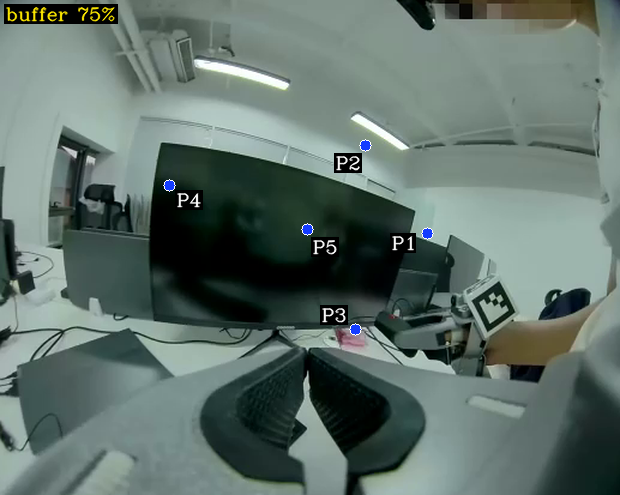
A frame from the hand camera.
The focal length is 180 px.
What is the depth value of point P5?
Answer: Approximately 15 in
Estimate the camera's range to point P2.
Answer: Approximately 137 in
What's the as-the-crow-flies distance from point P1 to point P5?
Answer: Approximately 155 in
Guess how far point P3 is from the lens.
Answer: Approximately 24 in
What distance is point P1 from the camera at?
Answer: Approximately 135 in
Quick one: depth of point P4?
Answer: Approximately 11 in
